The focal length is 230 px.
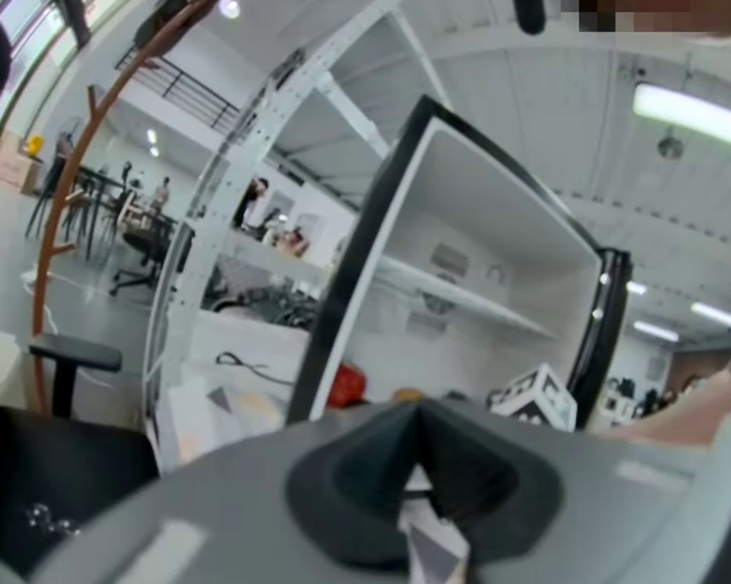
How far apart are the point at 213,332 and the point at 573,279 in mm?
1010

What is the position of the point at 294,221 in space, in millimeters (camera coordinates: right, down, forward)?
(-1463, -1402, 4529)

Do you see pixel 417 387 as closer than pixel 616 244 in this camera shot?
Yes

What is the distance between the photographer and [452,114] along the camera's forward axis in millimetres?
203

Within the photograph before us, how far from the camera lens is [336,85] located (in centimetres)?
44.8

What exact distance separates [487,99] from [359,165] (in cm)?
168.1

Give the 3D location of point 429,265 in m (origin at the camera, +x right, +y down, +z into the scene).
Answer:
(0.123, -0.052, 0.430)

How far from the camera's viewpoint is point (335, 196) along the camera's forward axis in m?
1.201

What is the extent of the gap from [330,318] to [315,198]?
4915mm

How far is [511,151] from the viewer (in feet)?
5.910

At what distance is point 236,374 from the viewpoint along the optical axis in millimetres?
446

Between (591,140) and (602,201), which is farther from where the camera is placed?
(602,201)

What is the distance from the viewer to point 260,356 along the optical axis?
2.293ft

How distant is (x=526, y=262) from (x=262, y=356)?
78.4cm

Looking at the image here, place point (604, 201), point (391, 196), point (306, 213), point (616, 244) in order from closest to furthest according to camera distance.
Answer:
point (391, 196) → point (604, 201) → point (616, 244) → point (306, 213)

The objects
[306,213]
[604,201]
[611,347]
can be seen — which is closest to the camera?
[611,347]

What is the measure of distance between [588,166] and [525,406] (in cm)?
258.7

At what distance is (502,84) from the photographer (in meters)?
1.185

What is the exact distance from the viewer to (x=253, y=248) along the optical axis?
47.0cm

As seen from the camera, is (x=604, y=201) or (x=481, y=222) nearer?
(x=481, y=222)

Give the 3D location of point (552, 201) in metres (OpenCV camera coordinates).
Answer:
(0.255, -0.129, 0.239)

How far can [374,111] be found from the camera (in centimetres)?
96.9

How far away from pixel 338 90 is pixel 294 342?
920 millimetres
